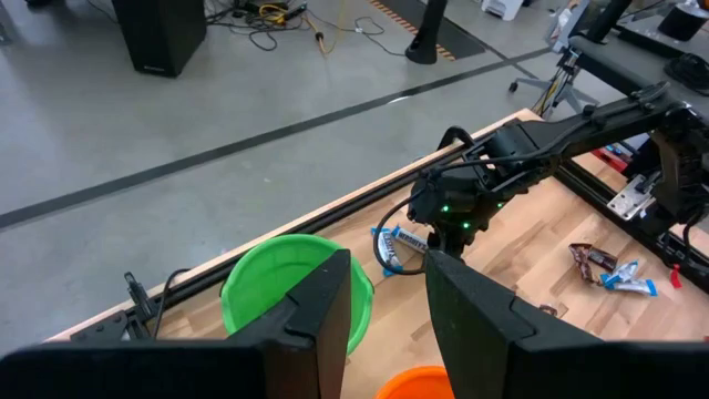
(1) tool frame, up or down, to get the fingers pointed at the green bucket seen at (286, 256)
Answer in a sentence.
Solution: The gripper should go down.
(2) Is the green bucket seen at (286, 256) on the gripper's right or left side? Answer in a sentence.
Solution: It's left for the green bucket.
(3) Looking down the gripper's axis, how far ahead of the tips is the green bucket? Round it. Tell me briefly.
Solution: Roughly 13 in ahead of the tips.
